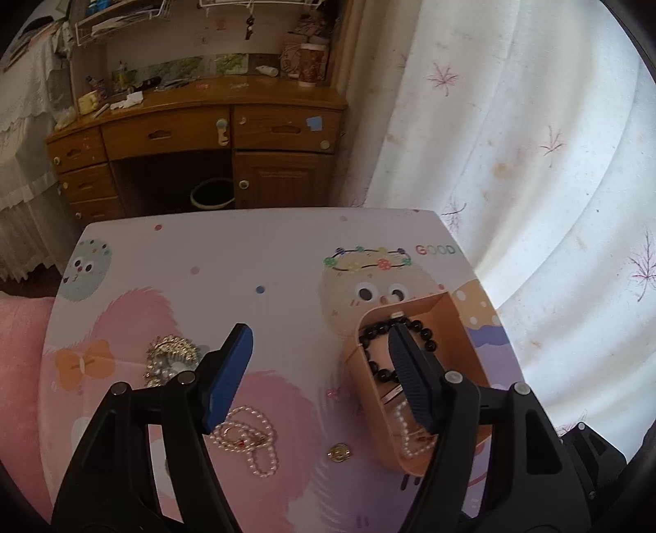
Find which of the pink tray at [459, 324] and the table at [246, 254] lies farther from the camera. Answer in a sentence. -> Out of the pink tray at [459, 324] and the table at [246, 254], the one further from the camera is the table.
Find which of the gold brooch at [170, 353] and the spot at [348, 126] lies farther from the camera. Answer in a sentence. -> Out of the gold brooch at [170, 353] and the spot at [348, 126], the one further from the camera is the spot at [348, 126].
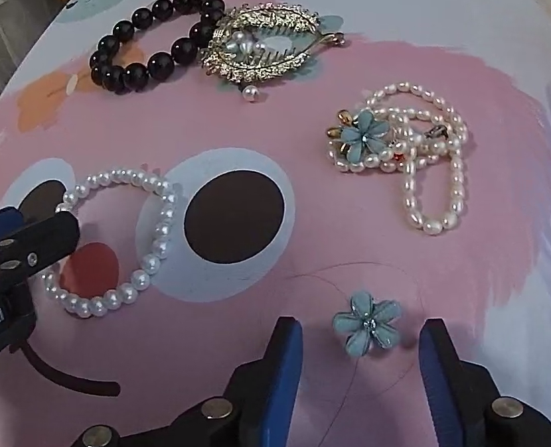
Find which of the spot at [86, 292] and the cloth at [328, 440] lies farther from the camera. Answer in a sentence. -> Out of the spot at [86, 292] and the cloth at [328, 440], the one further from the camera is the spot at [86, 292].
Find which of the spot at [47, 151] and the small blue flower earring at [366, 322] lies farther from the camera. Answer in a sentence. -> Out of the spot at [47, 151] and the small blue flower earring at [366, 322], the one further from the camera is the spot at [47, 151].
